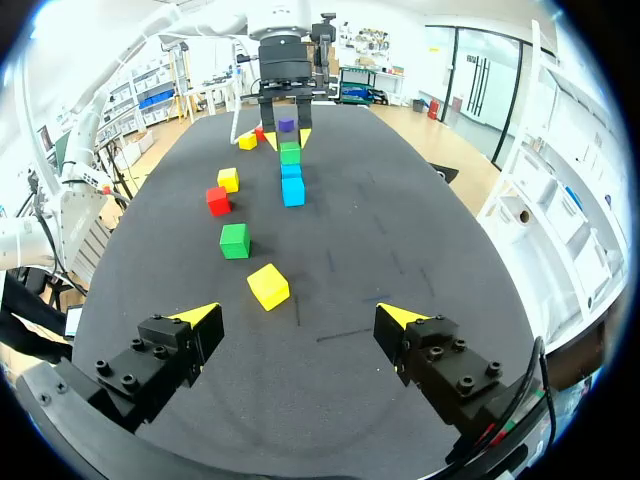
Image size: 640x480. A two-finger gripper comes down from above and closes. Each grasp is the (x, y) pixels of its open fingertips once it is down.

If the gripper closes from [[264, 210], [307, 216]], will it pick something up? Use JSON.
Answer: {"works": false, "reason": "misses"}

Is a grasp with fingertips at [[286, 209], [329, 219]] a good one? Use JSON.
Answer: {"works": false, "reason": "misses"}

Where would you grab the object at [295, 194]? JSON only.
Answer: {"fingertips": [[276, 198], [310, 194]]}

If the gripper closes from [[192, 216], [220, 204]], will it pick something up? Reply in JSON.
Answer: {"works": false, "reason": "finger_hits_object"}

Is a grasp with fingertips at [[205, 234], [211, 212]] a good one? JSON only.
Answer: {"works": false, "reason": "finger_hits_object"}

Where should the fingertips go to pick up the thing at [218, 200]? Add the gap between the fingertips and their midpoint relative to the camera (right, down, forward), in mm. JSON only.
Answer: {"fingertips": [[204, 210], [235, 200]], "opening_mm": 52, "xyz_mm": [-133, -43, 304]}

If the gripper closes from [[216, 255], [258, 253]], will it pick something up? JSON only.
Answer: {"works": true}

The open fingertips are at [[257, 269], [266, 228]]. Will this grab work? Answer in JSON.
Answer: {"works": false, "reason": "misses"}

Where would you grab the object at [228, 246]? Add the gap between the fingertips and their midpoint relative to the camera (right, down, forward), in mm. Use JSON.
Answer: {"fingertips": [[218, 246], [258, 245]], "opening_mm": 52, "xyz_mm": [-85, 16, 252]}

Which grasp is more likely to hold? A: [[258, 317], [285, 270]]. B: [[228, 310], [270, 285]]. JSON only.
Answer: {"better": "A", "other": "finger_hits_object"}

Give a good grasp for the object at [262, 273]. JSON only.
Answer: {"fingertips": [[249, 305], [290, 278]]}

